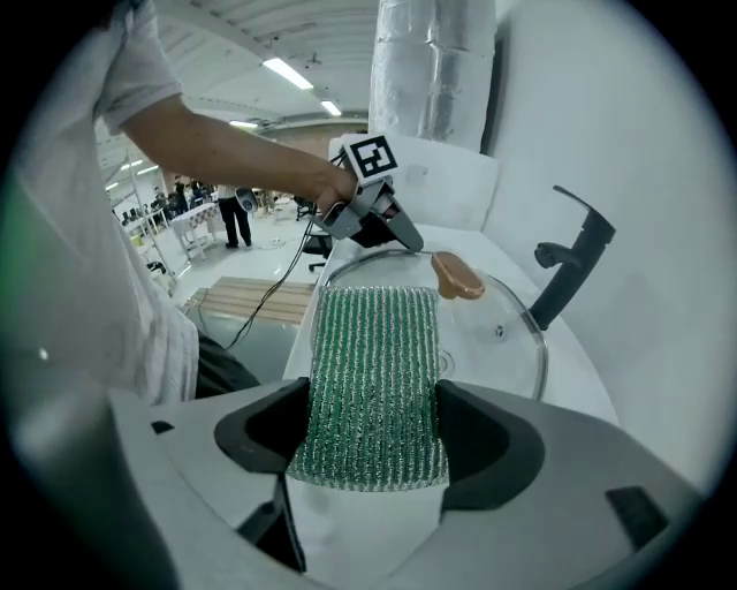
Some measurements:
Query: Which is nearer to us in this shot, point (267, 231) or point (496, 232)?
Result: point (496, 232)
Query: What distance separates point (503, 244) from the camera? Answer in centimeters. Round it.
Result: 41 centimeters
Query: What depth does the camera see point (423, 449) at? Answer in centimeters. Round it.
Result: 7 centimeters
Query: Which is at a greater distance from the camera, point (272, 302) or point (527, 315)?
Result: point (272, 302)
